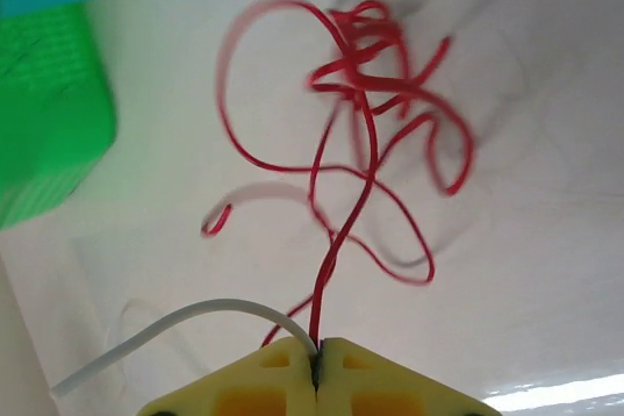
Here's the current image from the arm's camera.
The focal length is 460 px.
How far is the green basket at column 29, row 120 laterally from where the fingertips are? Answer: Roughly 0.179 m left for the green basket at column 29, row 120.
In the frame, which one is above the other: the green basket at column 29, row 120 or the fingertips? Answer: In the frame, the green basket at column 29, row 120 is above the fingertips.
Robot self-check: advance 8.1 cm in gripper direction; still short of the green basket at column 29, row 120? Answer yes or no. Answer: Yes.
